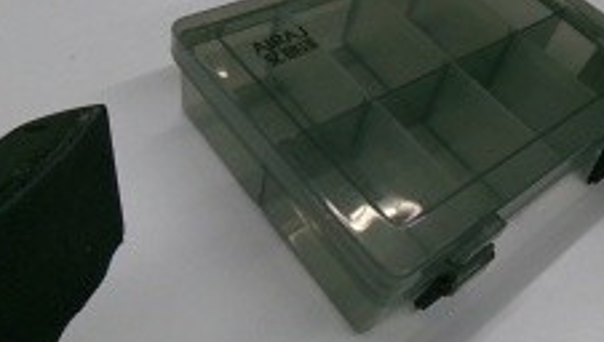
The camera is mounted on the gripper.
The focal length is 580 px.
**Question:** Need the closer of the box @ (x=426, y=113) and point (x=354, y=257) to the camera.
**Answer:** point (x=354, y=257)

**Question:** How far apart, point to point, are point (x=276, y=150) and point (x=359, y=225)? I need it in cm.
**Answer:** ~3.9 centimetres

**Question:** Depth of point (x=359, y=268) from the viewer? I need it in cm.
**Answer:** ~17.9 centimetres

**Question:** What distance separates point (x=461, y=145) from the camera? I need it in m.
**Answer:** ~0.257 metres

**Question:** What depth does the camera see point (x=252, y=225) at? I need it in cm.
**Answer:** ~23.1 centimetres

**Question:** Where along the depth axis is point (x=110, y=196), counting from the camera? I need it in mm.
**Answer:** ~94 millimetres

